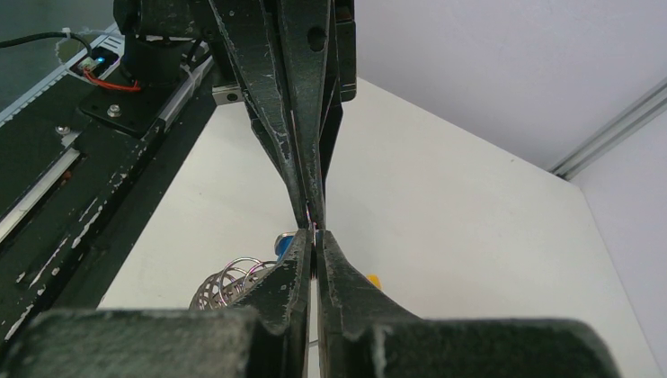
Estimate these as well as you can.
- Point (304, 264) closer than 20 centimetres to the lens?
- yep
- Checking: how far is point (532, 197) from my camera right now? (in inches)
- approx. 27.5 inches
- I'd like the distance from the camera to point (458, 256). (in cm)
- approx. 52.0 centimetres
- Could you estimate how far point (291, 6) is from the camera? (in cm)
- approx. 14.8 centimetres
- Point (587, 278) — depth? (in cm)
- approx. 61.7 centimetres
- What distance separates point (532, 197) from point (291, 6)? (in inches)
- approx. 26.3 inches
